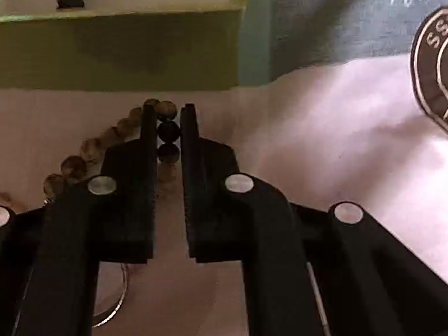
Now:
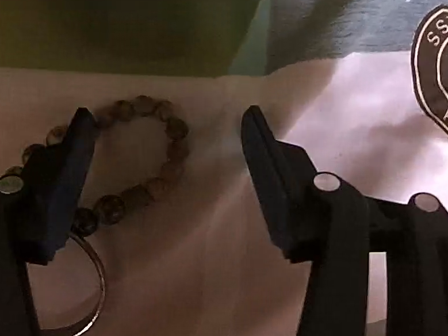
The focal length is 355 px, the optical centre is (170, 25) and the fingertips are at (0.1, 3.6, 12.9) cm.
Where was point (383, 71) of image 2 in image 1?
[382, 75]
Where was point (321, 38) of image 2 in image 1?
[320, 47]
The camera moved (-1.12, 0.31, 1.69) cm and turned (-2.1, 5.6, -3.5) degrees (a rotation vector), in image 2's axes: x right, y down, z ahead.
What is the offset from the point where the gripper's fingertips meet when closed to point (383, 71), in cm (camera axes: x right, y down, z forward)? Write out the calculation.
Match in image 1: (382, 75)
Lens distortion: large, but it has little effect on this depth
Without the rotation = (382, 75) rotated by (2.1, -5.6, 3.5) degrees = (334, 71)
Disparity in x = 334 − 383 = -49 px
Pixels from centre = 334 − 170 = 164 px
Depth = (focal length × move right − pixels from centre × move ahead) ÷ disparity = (355 × (-1.12) − 164 × 1.69) ÷ (-49) = (-397.6 − 277.16) ÷ (-49) = -674.76 ÷ (-49) = 13.8 cm
Right of the camera ≈ 9.6 cm
Down from the camera ≈ 2.1 cm
From the fingertips = (right, down, depth) − fingertips = (9.6, 2.1, 13.8) − (0.1, 3.6, 12.9) = (9.5, -1.5, 0.9) cm
Would the fingertips close on that exact spot? no
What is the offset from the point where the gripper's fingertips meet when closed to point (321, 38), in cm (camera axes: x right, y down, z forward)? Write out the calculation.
Match in image 1: (320, 47)
Lens distortion: large, but it has little effect on this depth
Without the rotation = (320, 47) rotated by (2.1, -5.6, 3.5) degrees = (279, 41)
Disparity in x = 279 − 321 = -42 px
Pixels from centre = 279 − 170 = 109 px
Depth = (focal length × move right − pixels from centre × move ahead) ÷ disparity = (355 × (-1.12) − 109 × 1.69) ÷ (-42) = (-397.6 − 184.21) ÷ (-42) = -581.81 ÷ (-42) = 13.9 cm
Right of the camera ≈ 6.3 cm
Down from the camera ≈ 0.6 cm
From the fingertips = (right, down, depth) − fingertips = (6.3, 0.6, 13.9) − (0.1, 3.6, 12.9) = (6.2, -3.0, 1.0) cm
Would the fingertips close on that exact spot? no
